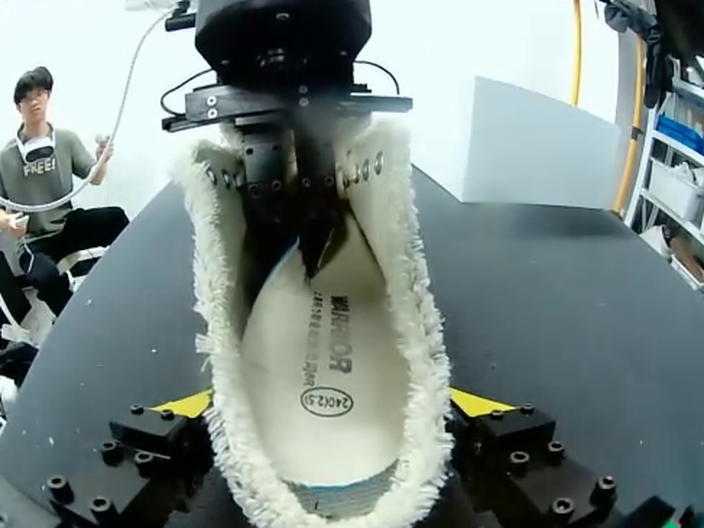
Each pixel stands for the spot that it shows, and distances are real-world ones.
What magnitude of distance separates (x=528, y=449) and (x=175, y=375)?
15.5cm

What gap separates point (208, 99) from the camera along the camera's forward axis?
0.412 feet

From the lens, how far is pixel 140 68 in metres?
0.965

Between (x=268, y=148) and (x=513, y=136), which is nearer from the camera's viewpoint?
(x=268, y=148)

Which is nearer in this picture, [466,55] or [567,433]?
[567,433]

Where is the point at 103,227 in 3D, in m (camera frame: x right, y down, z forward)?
(-1.061, -0.182, 0.983)

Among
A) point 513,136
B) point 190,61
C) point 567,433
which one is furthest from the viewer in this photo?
point 190,61

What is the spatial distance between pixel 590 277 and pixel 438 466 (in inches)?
9.56

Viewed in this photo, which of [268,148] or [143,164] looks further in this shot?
[143,164]

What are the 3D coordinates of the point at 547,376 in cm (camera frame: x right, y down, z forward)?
(10.6, 5.8, 13.1)

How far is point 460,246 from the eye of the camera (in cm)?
23.9

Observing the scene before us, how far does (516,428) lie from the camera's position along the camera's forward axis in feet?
0.207

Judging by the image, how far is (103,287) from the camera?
0.621 ft

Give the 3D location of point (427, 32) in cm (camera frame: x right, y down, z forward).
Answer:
(37.4, -112.1, 112.2)

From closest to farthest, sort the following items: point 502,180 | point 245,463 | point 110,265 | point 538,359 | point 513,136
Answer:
point 245,463 < point 538,359 < point 110,265 < point 513,136 < point 502,180

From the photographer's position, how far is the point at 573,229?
286 mm

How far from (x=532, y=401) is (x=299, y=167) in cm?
17.0

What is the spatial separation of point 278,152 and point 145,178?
1.628 metres

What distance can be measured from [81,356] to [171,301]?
0.076 m

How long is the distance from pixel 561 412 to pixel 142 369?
8.71 inches

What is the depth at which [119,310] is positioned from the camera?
0.167 m

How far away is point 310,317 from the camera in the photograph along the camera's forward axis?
131mm

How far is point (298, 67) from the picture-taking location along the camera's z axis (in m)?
0.118
